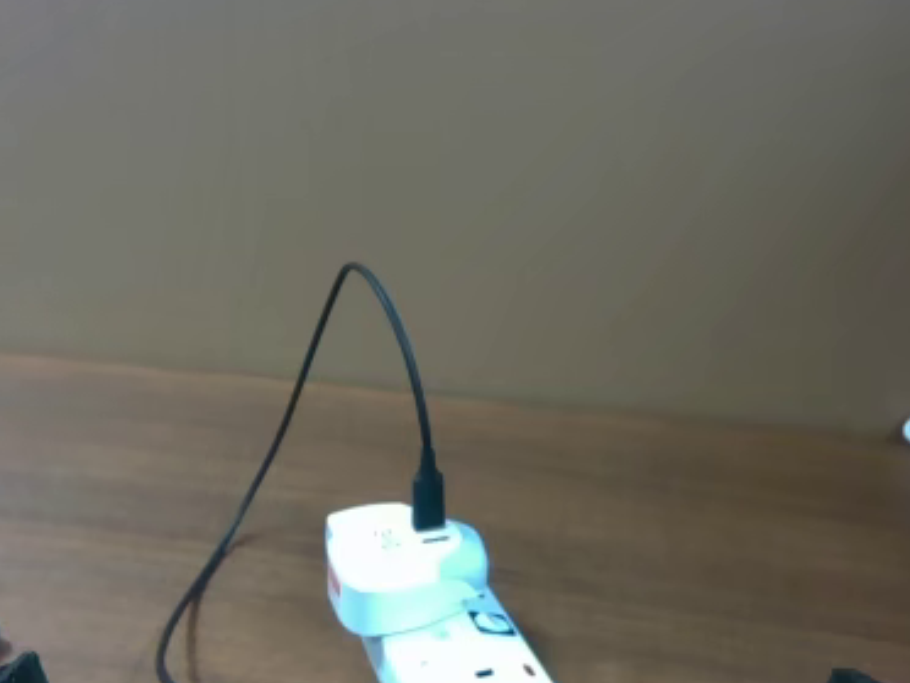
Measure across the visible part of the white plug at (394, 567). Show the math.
Real size ≈ 6.9 cm
Edges: (329, 575), (484, 558)
Size in the image = √((484 - 329)² + (575 - 558)²) = 156 px
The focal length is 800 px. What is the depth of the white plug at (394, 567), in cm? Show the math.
Distance from the camera = focal length · real size / size in the image = 800 · 6.9 / 156 = 35.4 cm
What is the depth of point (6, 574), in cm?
40.9
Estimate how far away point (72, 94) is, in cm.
58.4
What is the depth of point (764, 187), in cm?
55.9
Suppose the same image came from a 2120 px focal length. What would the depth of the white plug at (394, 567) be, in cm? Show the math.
Distance from the camera = focal length · real size / size in the image = 2120 · 6.9 / 156 = 93.8 cm
